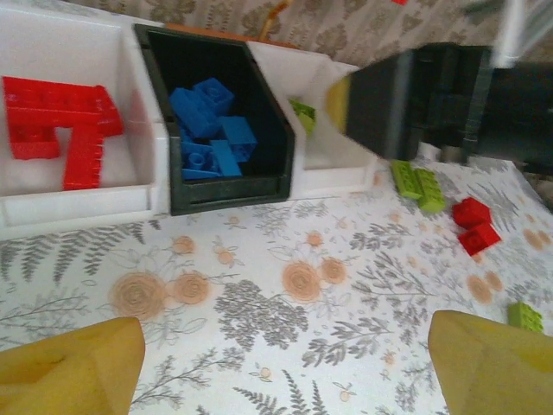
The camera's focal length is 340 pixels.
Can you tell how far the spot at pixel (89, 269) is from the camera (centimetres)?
25.4cm.

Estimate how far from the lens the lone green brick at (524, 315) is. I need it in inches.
16.1in.

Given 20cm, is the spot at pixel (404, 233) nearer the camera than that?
No.

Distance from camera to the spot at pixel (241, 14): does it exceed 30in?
No.

